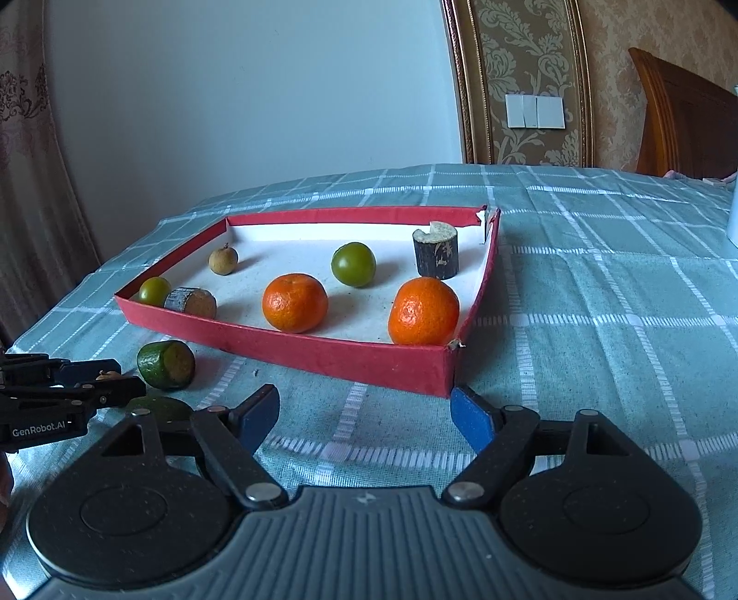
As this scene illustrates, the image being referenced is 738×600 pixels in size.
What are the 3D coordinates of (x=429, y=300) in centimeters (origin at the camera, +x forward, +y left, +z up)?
(17.7, -3.3, 0.4)

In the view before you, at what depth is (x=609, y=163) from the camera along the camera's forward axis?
2.670 feet

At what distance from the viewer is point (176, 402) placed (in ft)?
0.493

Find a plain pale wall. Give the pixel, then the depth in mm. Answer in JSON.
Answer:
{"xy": [258, 93], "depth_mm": 754}

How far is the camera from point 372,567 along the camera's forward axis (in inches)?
1.53

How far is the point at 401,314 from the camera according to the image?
182 mm

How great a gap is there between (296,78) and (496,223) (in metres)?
0.764

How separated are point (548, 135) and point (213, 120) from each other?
35.73 inches

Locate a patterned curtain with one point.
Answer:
(27, 161)

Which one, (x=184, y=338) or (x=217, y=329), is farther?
(x=184, y=338)

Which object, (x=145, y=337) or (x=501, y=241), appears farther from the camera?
(x=501, y=241)

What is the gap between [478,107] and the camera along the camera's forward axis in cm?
70.7

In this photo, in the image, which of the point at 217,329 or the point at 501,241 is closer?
the point at 217,329

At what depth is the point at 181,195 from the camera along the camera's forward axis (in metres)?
0.896

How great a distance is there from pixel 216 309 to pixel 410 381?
0.176m

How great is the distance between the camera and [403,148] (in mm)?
845

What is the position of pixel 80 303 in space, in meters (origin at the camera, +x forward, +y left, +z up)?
(0.377, 0.418, 0.006)

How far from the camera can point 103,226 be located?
0.920 m

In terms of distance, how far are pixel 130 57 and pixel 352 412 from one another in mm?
1166
